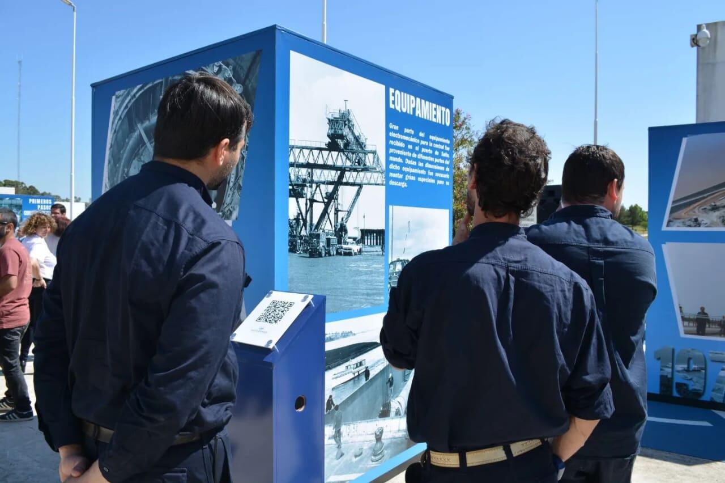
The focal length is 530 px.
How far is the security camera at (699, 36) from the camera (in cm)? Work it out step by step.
Edges: (701, 24), (701, 47)
Real size ≈ 31.5 cm
Size in pixels = 47 - 24 = 23 px
Depth = focal length × real size / size in pixels = 530 × 31.5 / 23 = 725.9 cm
